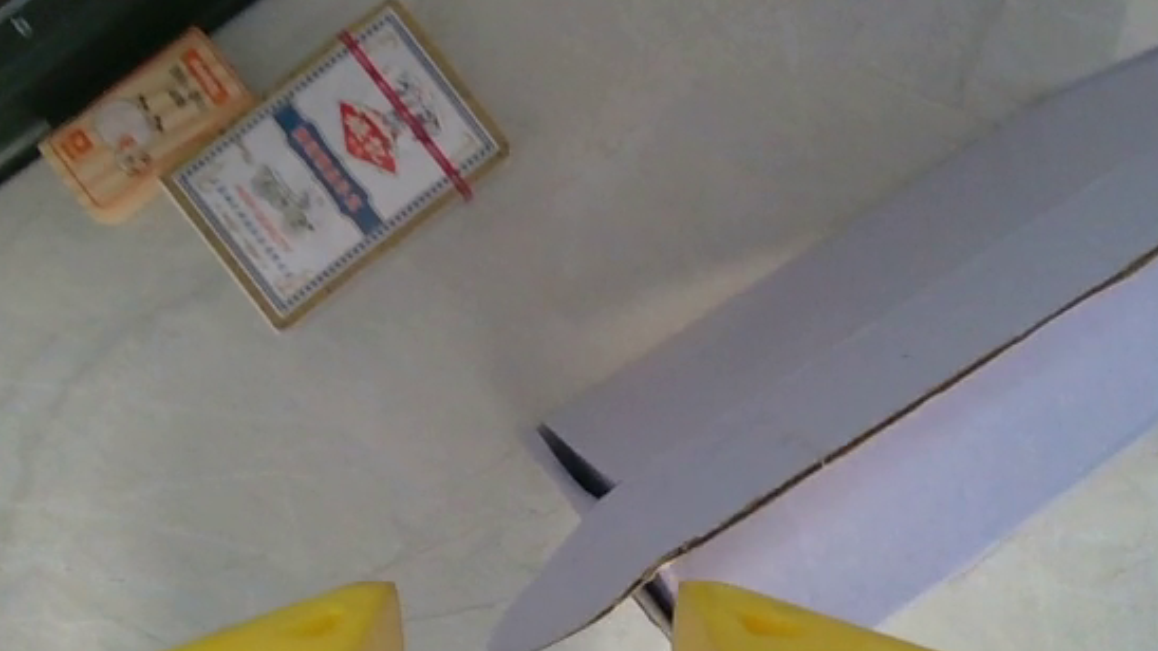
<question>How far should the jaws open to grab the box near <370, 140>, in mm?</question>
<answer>Best guess: 56 millimeters.</answer>
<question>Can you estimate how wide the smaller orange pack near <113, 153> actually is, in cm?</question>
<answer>Just about 2.8 centimeters.</answer>
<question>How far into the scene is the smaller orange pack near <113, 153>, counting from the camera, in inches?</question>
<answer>About 9.6 inches.</answer>
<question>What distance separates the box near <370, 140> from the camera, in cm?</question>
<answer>Roughly 24.3 centimeters from the viewpoint.</answer>
